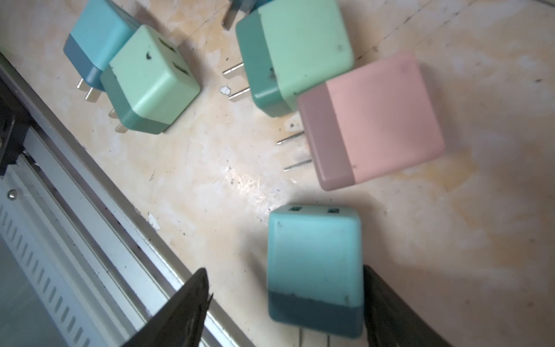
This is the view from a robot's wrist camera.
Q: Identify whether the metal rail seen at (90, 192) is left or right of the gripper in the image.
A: left
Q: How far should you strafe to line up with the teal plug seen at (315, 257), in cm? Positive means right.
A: 1.5
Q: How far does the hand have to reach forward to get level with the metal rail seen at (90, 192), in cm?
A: 7.6
